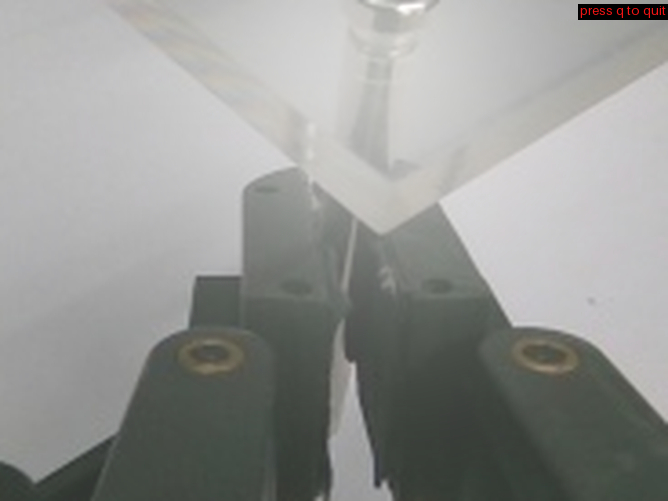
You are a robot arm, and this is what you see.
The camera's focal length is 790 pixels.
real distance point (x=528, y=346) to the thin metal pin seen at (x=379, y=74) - 31 millimeters
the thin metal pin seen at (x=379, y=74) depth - 81 millimeters
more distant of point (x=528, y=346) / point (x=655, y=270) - point (x=655, y=270)
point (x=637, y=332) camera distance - 163 millimeters
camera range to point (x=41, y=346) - 127 millimeters
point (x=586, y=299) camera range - 164 millimeters
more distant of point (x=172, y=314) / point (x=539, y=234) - point (x=539, y=234)
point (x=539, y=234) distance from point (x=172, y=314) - 80 millimeters
